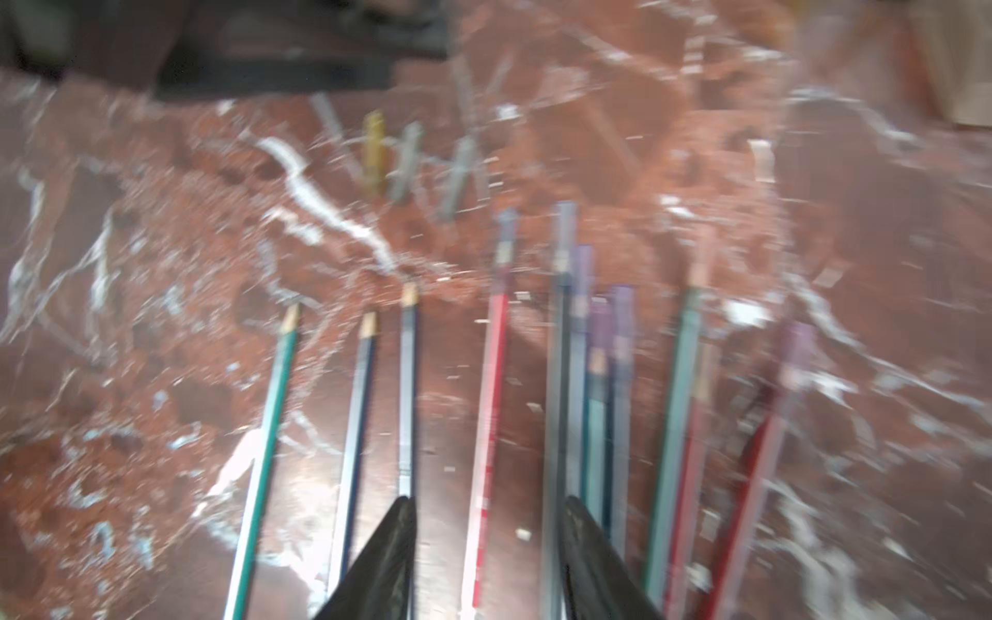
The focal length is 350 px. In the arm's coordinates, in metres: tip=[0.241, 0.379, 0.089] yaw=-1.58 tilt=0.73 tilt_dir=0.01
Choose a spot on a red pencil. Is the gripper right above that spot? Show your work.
Red pencil: pixel (749, 522)
Spot straight below the gripper: (489, 468)
Gap right in the image ≈ 0.123 m
Gap up in the image ≈ -0.021 m
Image right, in the arm's axes = (cos(yaw), sin(yaw)) = (cos(-1.58), sin(-1.58)) = (-0.009, -1.000)
Image up, in the arm's axes = (-sin(yaw), cos(yaw)) = (1.000, -0.009)
Move = gap right · image right + gap up · image up = 0.123 · (-0.009, -1.000) + (-0.021) · (1.000, -0.009) = (-0.022, -0.123) m
New position = tip + move = (0.241, 0.379) + (-0.022, -0.123) = (0.219, 0.256) m
Distance to move = √((-0.022)² + (-0.123)²) = 0.125 m
Lined up (within 0.02 m)? 0.125 ≥ 0.02, so no
